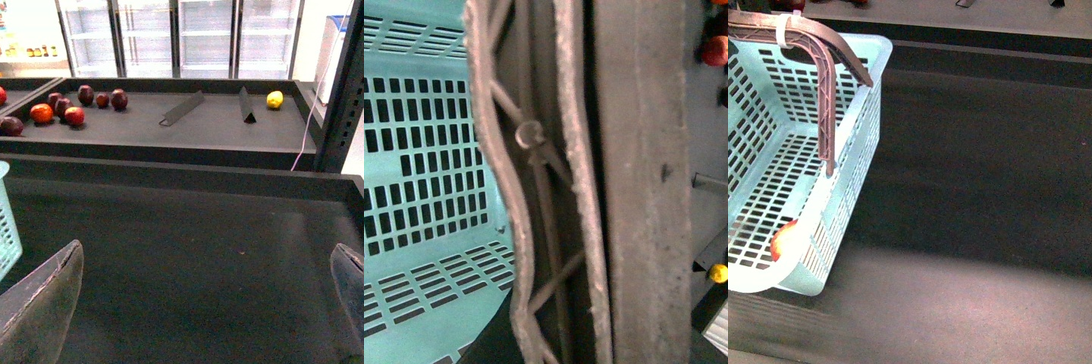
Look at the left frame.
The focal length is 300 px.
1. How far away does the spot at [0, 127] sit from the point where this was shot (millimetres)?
1106 mm
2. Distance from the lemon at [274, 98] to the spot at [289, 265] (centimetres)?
89.0 cm
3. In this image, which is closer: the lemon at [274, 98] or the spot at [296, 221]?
the spot at [296, 221]
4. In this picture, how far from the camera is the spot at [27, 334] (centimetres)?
6.9 cm
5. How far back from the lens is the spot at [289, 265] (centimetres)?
60.4 cm
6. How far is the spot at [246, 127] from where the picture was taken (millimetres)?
1161 mm
